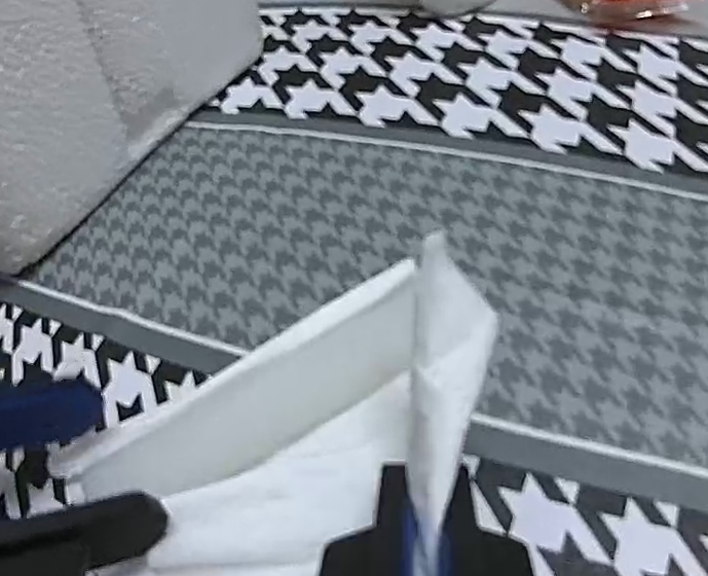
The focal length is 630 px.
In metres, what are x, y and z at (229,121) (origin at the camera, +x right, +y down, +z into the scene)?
(-0.056, -0.074, 0.271)

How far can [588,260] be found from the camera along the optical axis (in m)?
0.179

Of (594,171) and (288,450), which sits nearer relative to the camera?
(288,450)

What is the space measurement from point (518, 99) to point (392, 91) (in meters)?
0.055

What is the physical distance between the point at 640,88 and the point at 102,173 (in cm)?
22.7

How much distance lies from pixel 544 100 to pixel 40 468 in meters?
0.227

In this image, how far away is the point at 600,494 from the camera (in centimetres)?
13.0

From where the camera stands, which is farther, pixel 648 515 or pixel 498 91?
pixel 498 91

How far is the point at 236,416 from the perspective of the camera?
0.510 feet

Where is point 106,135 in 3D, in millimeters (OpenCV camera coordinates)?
(-101, -62, 235)

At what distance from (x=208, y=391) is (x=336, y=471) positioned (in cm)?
4.2

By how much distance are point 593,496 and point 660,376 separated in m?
0.039

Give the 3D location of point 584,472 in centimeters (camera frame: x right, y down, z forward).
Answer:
(5.3, 4.3, 13.5)

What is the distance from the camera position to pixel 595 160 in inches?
8.30

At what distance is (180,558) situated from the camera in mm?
130

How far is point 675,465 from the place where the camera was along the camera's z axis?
5.14 inches

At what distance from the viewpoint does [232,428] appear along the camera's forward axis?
0.506ft

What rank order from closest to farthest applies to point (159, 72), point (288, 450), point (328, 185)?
1. point (288, 450)
2. point (328, 185)
3. point (159, 72)

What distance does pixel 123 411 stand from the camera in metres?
0.171

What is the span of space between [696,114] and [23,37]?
25.9 centimetres

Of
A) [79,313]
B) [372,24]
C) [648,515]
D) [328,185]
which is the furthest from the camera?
[372,24]

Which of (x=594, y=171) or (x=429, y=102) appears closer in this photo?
(x=594, y=171)

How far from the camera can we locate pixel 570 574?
119 mm
